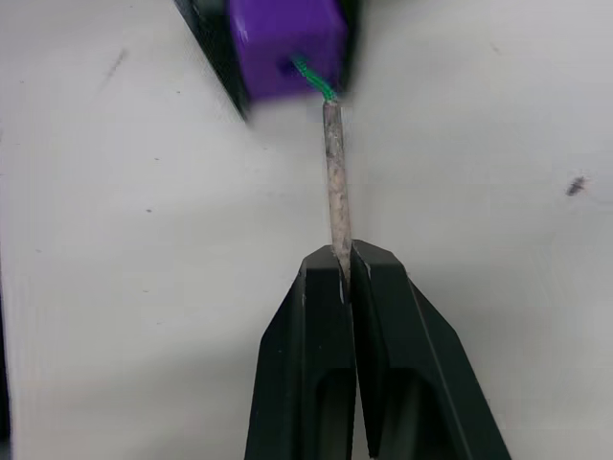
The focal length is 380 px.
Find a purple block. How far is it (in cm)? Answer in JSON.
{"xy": [273, 31], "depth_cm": 10.0}
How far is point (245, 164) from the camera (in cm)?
11.4
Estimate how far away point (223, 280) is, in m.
0.103
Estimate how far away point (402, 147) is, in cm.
11.4
